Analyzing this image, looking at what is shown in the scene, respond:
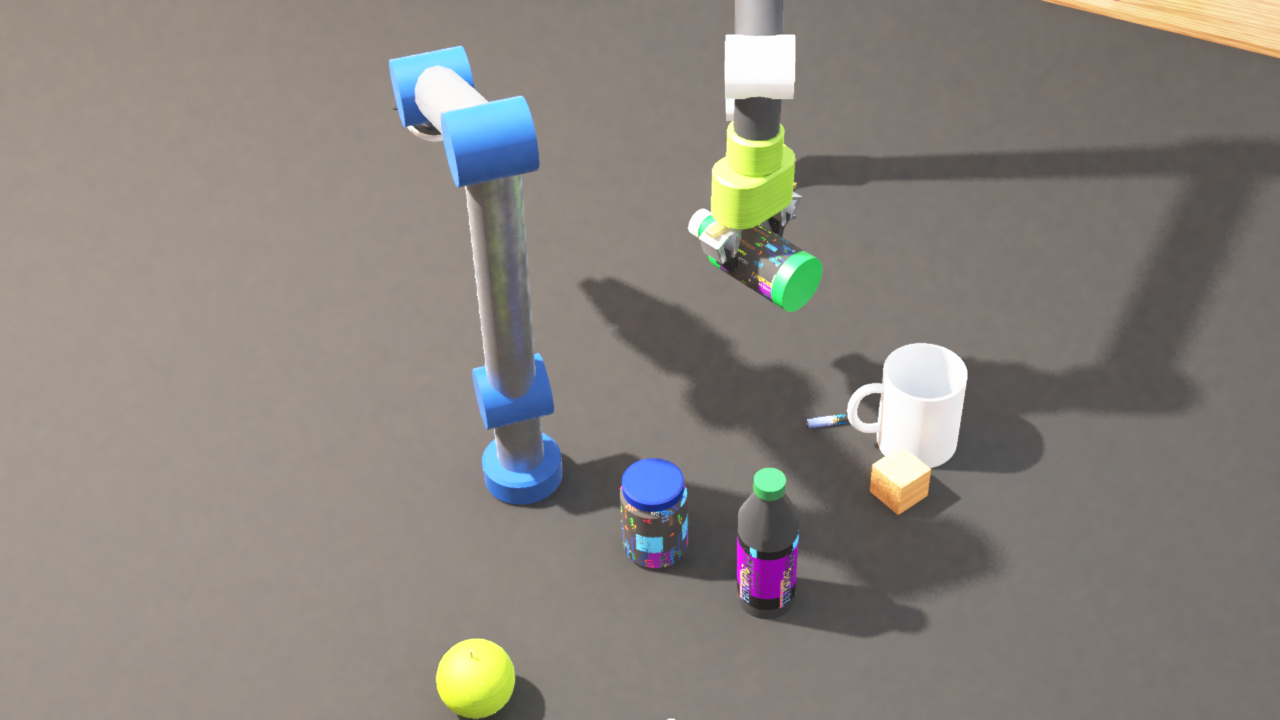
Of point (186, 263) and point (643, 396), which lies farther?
point (186, 263)

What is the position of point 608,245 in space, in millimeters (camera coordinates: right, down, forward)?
(-40, -147, 2001)

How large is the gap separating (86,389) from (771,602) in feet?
2.833

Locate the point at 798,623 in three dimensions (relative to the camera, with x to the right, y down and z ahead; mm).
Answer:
(159, 264, 1562)

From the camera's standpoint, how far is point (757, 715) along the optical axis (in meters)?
1.486

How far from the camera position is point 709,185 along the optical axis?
208.4cm

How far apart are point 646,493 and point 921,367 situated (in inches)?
14.40

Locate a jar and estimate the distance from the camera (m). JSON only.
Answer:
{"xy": [654, 513], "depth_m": 1.557}

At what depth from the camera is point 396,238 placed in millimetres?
2027

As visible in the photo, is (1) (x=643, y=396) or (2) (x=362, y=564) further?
(1) (x=643, y=396)

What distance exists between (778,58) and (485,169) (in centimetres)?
32.1

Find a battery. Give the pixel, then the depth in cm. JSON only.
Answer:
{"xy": [826, 421], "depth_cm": 175.0}

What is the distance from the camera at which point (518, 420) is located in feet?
5.292

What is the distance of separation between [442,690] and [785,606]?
35.1cm

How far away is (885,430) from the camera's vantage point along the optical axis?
169.9cm

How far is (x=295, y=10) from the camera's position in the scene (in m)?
2.445

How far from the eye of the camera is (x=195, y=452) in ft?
5.782

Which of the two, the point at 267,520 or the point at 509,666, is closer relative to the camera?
the point at 509,666

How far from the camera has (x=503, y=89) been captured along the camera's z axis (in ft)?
7.433
